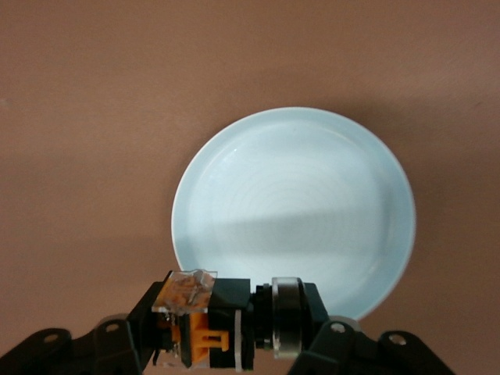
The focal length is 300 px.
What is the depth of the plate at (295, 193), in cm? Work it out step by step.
Real size ≈ 17.9 cm
Edge pixels: (186, 169), (413, 238)
Size in the image = √((413 - 186)² + (238 - 169)²) = 237 px
Depth = focal length · real size / size in the image = 300 · 17.9 / 237 = 22.7 cm
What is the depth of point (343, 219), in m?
0.241
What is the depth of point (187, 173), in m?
0.228
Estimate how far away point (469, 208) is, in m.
0.243
